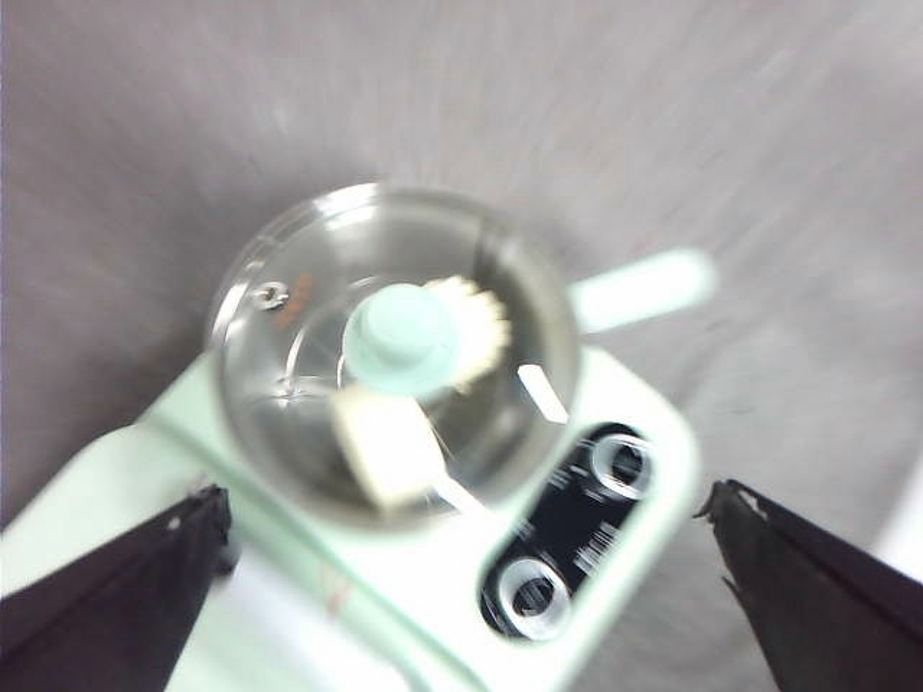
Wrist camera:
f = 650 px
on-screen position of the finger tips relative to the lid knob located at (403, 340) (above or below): below
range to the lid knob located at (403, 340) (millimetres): 234
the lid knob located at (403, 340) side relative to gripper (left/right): left
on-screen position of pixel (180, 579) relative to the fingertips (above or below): below
